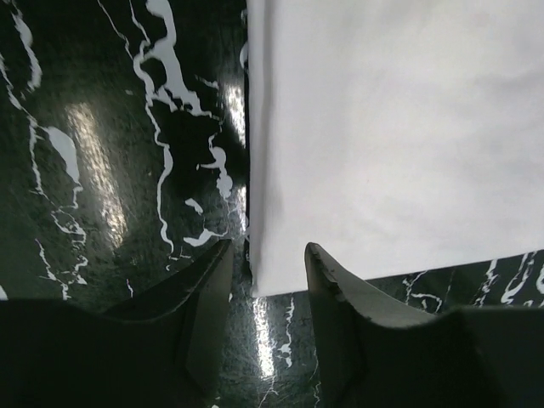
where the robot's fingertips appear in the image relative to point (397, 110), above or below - below
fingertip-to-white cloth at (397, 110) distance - 10.5 centimetres
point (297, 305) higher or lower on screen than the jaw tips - lower
